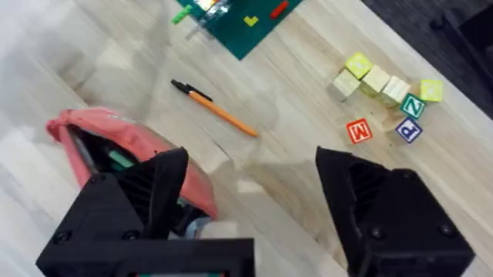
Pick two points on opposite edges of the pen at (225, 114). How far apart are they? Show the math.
True size ≈ 14.6 cm
Edge pixels: (173, 80), (257, 135)
Apparent size = √((257 - 173)² + (135 - 80)²) = 100 px
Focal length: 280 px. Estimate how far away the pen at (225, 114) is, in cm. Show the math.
Depth = focal length · true size / apparent size = 280 · 14.6 / 100 = 40.9 cm
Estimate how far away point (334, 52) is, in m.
0.429
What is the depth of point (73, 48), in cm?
41.6
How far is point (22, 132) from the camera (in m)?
0.398
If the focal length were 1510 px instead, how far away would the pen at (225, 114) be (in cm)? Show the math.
Depth = focal length · true size / apparent size = 1510 · 14.6 / 100 = 220.5 cm
